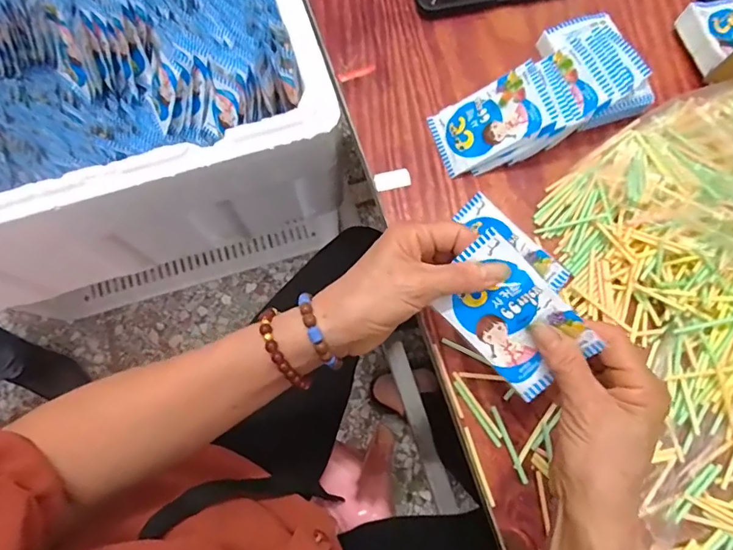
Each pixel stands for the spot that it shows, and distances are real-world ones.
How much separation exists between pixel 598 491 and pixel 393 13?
1.525 feet

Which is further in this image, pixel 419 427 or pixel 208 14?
pixel 419 427

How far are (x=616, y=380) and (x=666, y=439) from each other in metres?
0.147

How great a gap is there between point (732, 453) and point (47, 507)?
0.487m

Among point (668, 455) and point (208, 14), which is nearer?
point (668, 455)

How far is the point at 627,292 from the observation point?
40.9cm

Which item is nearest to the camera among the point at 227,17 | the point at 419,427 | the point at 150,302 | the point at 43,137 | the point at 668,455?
the point at 668,455

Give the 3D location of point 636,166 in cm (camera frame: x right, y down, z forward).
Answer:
(24.1, -9.7, 42.5)

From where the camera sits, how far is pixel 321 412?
549 mm

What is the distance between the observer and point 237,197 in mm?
521

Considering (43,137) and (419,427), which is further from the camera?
(419,427)

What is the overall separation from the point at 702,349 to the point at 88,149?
0.675 meters

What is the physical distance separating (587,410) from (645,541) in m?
0.147

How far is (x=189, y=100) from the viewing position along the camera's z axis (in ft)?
1.762

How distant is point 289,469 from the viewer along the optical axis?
1.698ft

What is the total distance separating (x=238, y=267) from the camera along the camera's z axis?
1083 mm

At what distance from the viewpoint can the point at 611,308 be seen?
40.9cm

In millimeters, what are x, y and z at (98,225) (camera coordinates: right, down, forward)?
(-265, -49, 471)

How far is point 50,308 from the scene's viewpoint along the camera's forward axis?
1.027 m

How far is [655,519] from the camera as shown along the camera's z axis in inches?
14.12

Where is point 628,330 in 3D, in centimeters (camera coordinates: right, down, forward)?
(22.2, 4.7, 40.3)

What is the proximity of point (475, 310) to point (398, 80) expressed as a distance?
268 mm

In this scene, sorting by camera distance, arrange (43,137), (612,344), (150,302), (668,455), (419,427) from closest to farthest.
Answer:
(612,344), (668,455), (43,137), (419,427), (150,302)
